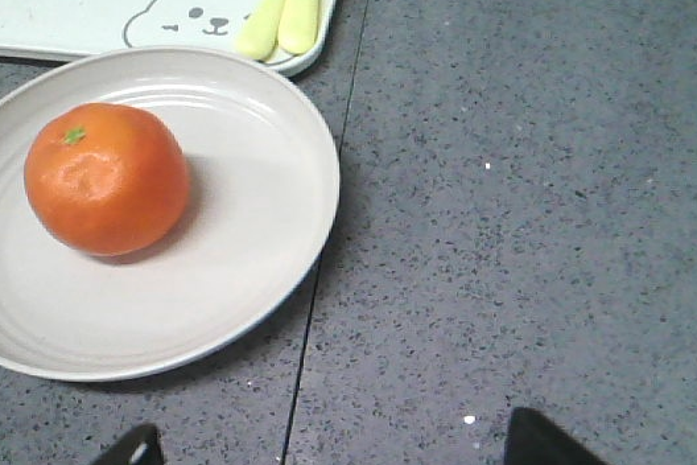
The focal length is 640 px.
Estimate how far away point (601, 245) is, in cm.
30.2
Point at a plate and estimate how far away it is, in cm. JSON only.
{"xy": [46, 309], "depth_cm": 30.2}
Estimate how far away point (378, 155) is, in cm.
34.5
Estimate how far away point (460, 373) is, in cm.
27.1
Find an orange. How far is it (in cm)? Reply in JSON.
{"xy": [108, 182], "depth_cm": 27.5}
